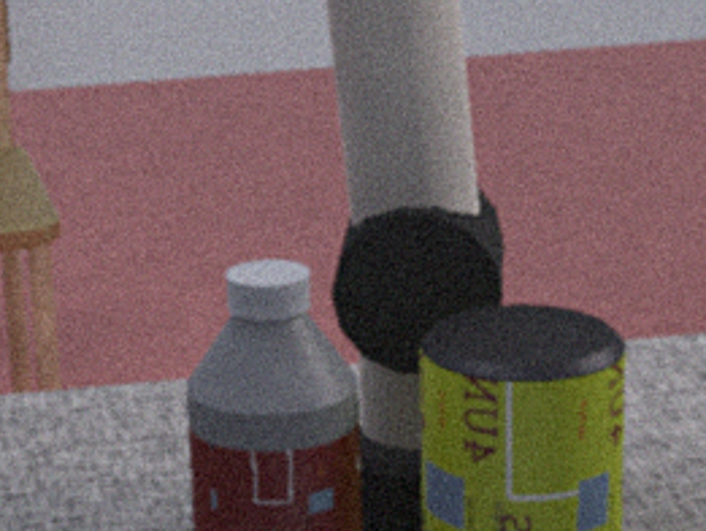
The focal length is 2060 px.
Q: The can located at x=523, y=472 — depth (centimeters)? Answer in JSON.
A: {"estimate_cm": 74.0}
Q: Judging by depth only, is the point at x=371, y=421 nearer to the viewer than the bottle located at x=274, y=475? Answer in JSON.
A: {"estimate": false}
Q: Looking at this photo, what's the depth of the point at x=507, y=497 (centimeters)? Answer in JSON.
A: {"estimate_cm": 74.4}
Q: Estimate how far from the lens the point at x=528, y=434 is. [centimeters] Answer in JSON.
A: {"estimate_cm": 73.6}
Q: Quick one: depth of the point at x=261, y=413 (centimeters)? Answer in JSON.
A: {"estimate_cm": 72.8}
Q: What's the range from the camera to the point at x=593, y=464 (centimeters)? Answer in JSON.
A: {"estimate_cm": 74.8}
